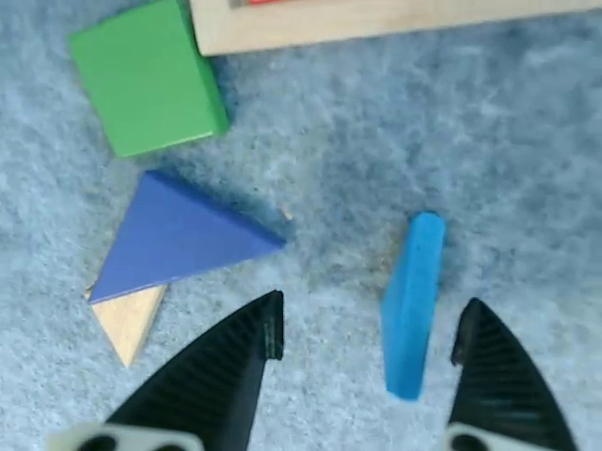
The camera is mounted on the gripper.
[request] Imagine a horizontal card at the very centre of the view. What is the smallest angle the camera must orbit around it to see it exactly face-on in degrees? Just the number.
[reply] 26
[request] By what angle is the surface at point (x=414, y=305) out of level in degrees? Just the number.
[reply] 43
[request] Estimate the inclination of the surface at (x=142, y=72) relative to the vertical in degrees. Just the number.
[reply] 88
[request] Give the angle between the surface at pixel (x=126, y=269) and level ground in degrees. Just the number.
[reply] 12
